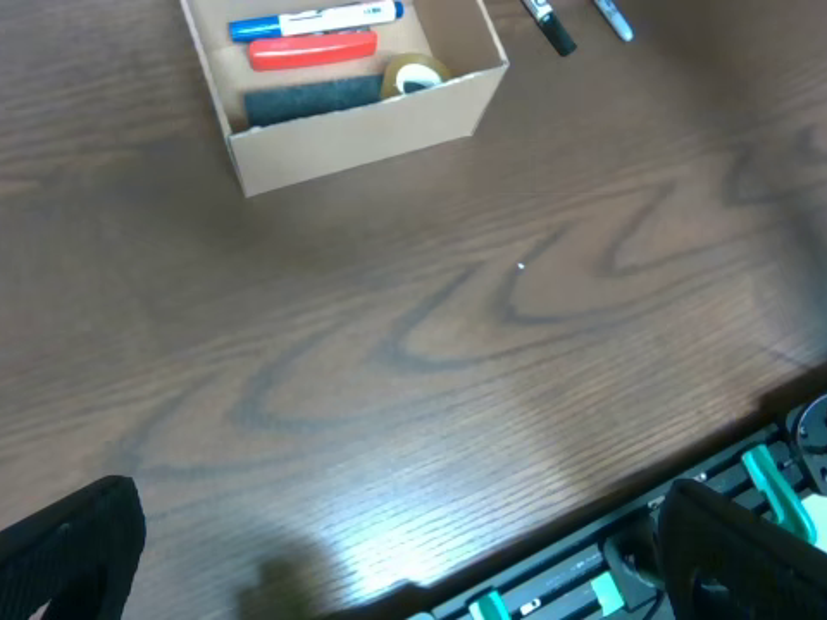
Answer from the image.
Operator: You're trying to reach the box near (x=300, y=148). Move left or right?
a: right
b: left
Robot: b
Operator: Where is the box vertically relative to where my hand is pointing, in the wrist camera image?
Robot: up by 0.4 cm
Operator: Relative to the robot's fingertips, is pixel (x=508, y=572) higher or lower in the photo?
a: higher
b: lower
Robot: b
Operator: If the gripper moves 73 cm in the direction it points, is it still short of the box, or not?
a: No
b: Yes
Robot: a
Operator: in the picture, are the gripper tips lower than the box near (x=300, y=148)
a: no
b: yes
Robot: b
